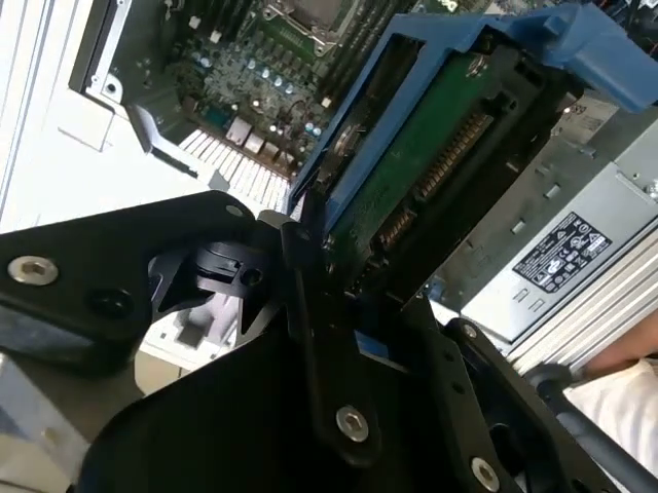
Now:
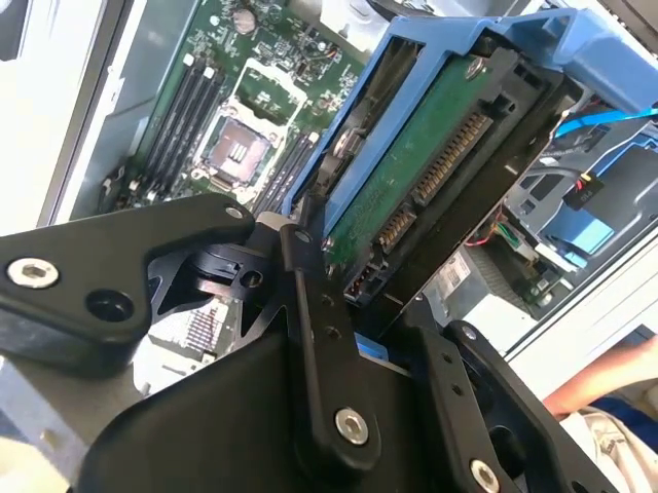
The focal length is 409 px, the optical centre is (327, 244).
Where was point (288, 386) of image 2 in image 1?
on the gripper
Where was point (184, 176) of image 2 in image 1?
[254, 17]
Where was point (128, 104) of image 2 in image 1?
out of view
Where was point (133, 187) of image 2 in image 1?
[193, 26]
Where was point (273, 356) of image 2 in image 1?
on the gripper
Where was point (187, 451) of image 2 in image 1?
on the gripper
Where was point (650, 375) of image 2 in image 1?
out of view
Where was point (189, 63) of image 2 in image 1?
out of view
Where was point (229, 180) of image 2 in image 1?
[308, 22]
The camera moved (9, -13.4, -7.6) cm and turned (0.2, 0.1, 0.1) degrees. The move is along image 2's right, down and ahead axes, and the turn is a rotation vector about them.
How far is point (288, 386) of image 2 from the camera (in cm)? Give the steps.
Match in image 1: it moves with the camera, so can't triangulate
Estimated depth ~ 7.6 cm
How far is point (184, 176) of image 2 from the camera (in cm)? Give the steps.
Match in image 1: (254, 17)
Lens distortion: small
Without the rotation = (254, 17) rotated by (-0.2, -0.1, -0.1) degrees = (253, 19)
Shift in y = 19 - 176 = -157 px
Pixels from centre = 19 - 244 = -225 px
Depth = (focal length * move down - pixels from centre * move ahead) / shift = (409 * (-13.4) - (-225) * (-7.6)) / (-157) = (-5480.6 - 1710) / (-157) = -7190.6 / (-157) = 45.8 cm
